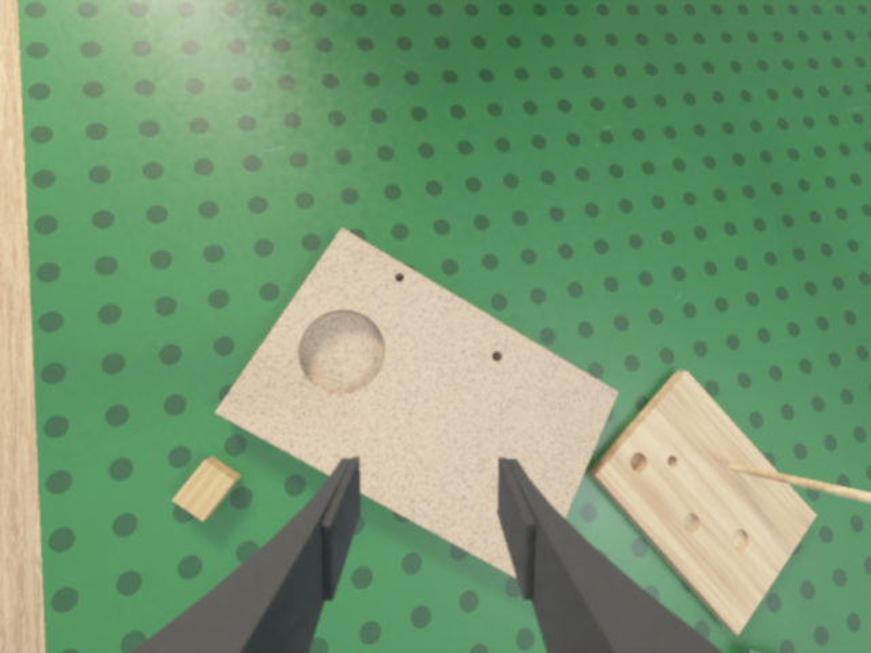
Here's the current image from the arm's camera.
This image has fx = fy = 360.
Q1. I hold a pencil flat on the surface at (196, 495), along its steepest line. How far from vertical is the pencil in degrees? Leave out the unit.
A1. 90

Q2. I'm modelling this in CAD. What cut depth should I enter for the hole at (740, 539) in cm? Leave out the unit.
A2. 0.3

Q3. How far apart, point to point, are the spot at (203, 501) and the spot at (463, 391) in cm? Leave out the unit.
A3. 13.9

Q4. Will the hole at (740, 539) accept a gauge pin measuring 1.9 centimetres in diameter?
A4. no

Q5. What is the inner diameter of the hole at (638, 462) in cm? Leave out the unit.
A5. 1.1

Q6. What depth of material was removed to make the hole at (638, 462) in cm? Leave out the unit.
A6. 0.6

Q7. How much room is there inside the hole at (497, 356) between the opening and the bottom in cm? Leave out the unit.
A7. 0.9

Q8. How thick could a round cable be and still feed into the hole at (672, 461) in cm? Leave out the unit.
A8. 0.7

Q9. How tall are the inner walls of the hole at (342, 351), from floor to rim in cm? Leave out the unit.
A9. 0.8

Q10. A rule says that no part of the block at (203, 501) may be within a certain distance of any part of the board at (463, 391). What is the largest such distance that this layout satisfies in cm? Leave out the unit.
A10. 2.2

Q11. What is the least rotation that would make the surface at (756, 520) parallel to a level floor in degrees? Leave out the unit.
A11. 0

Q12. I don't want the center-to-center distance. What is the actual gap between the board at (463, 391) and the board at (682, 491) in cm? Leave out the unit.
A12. 1.1

